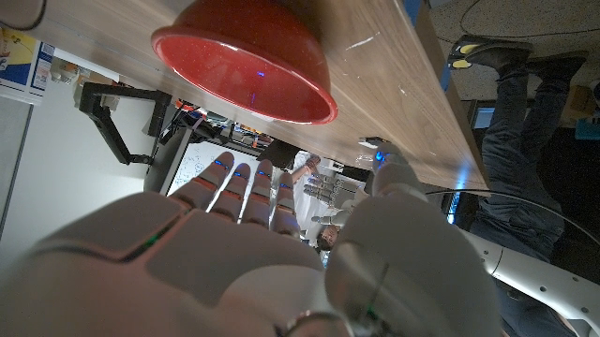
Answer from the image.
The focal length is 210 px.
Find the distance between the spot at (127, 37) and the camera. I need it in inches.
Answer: roughly 12.2 in
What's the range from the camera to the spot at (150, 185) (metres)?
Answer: roughly 0.828 m
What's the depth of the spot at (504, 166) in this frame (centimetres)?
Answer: roughly 114.3 cm
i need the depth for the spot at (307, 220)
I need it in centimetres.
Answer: roughly 217.6 cm
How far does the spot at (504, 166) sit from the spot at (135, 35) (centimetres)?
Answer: roughly 162.2 cm
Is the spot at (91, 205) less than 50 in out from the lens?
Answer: no
